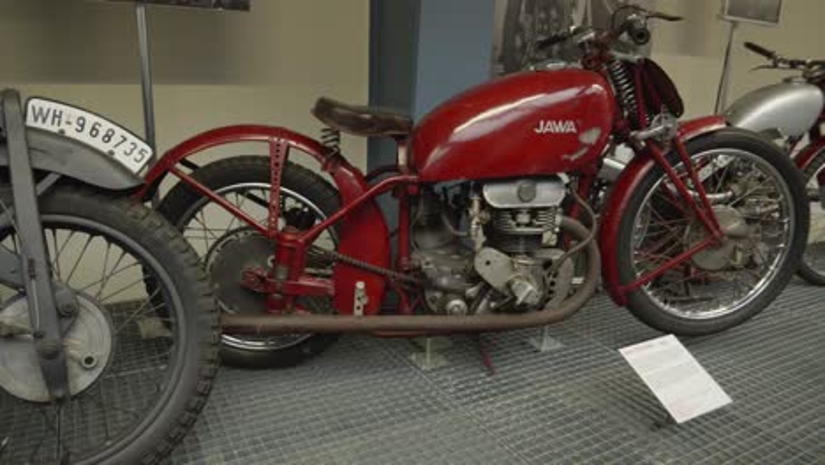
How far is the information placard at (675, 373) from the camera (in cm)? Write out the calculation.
Edge pixels: (618, 349), (732, 401)
Real size ≈ 32.3 cm
Apparent size = sqrt((732 - 618)^2 + (401 - 349)^2) = 125 px
Focal length ≈ 610 px
Depth = focal length * real size / apparent size = 610 * 32.3 / 125 = 157.6 cm
